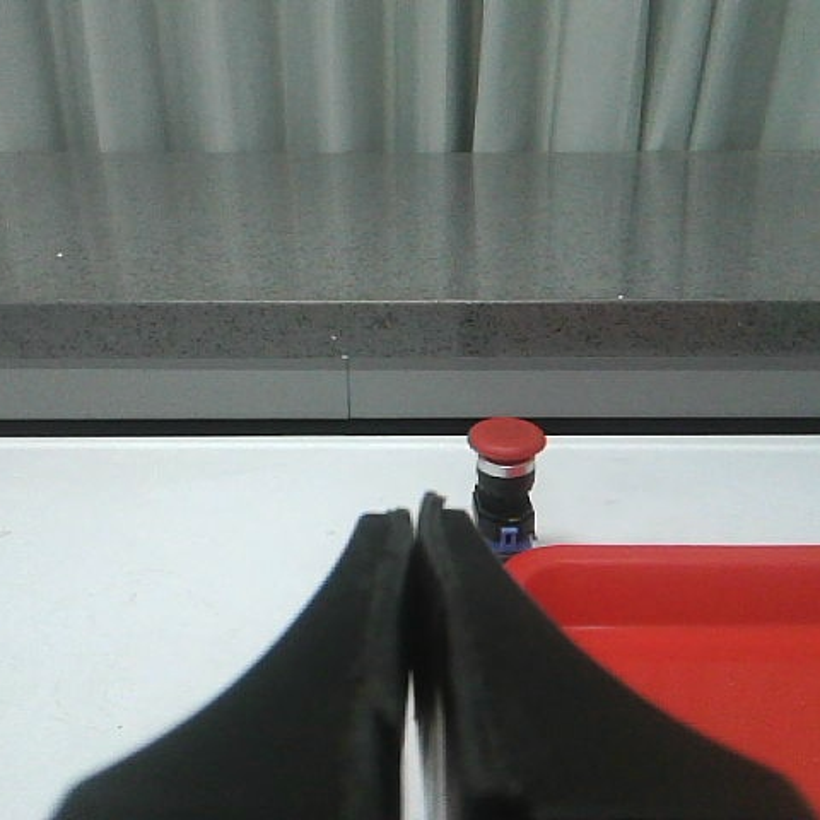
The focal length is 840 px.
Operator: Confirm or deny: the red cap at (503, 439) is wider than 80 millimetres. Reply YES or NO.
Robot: NO
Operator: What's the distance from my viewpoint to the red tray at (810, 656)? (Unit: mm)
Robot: 375
